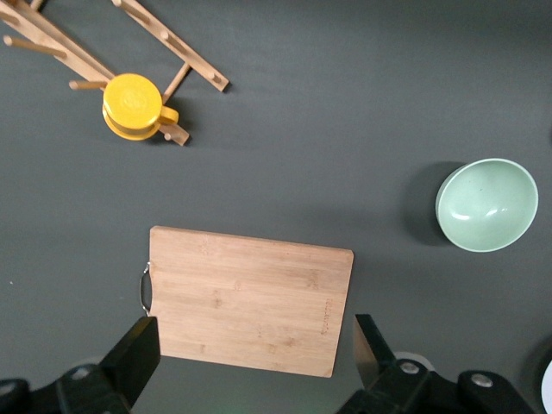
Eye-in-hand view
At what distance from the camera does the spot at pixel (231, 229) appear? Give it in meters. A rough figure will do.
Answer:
0.55 m
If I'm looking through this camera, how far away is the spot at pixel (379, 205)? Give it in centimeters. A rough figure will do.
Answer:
52 cm
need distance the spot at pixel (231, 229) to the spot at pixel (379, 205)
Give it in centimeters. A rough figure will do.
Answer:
24 cm
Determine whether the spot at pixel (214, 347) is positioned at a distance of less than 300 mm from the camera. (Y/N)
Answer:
N
